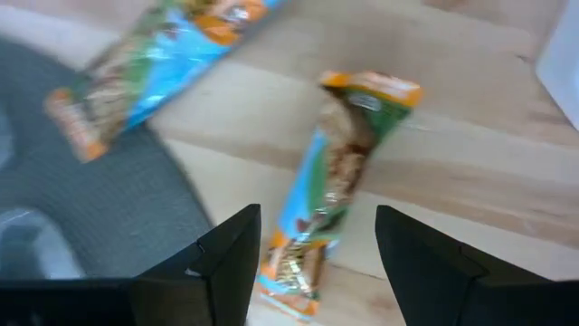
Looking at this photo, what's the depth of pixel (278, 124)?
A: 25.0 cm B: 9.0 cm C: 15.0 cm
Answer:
C
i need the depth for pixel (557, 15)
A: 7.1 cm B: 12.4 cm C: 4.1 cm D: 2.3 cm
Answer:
B
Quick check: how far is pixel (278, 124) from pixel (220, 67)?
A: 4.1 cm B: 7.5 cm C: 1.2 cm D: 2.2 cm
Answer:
A
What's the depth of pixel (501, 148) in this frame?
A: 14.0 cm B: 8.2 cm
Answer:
A
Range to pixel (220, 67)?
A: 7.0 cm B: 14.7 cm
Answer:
B
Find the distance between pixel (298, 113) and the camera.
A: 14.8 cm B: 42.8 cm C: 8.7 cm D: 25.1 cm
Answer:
A
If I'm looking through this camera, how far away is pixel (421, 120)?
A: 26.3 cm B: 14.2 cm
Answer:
B
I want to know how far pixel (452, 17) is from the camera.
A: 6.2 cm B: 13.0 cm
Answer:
B
